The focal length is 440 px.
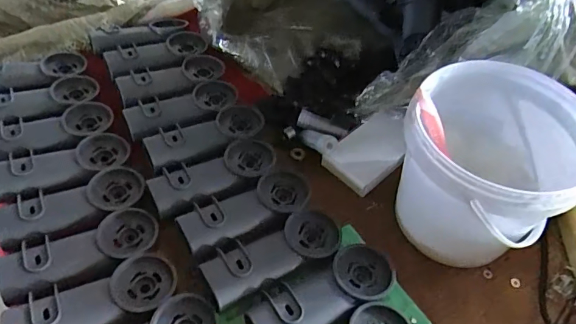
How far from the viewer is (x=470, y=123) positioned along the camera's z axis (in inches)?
20.61

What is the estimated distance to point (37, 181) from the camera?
53.3 centimetres

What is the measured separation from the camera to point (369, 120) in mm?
608

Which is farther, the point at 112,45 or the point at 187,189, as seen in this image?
the point at 112,45

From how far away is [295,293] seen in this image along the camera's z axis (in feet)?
1.487

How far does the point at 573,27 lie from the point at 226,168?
1.437 feet

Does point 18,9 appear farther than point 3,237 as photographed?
Yes

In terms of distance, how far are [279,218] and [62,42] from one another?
0.502 m

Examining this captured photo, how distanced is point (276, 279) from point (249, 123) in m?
0.228

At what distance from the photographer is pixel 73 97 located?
635 mm

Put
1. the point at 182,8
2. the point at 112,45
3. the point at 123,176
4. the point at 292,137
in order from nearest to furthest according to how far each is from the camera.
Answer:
the point at 123,176
the point at 292,137
the point at 112,45
the point at 182,8

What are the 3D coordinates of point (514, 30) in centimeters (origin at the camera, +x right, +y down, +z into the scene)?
(23.3, -13.5, 44.7)

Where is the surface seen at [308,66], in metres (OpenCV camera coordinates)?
(0.033, -0.156, 0.714)

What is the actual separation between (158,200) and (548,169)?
434 mm

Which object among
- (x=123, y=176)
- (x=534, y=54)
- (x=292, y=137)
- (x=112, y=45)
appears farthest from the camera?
(x=112, y=45)

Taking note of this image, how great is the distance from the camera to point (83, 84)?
0.652 meters

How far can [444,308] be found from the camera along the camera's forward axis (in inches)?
19.27

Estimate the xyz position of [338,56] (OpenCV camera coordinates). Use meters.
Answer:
(0.083, -0.174, 0.724)

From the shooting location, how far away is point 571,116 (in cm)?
44.4

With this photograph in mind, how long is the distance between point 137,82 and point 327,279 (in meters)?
0.396

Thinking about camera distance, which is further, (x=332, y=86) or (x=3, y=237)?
(x=332, y=86)

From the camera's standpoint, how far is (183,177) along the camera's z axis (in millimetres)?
533

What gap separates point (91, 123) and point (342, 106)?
14.29 inches
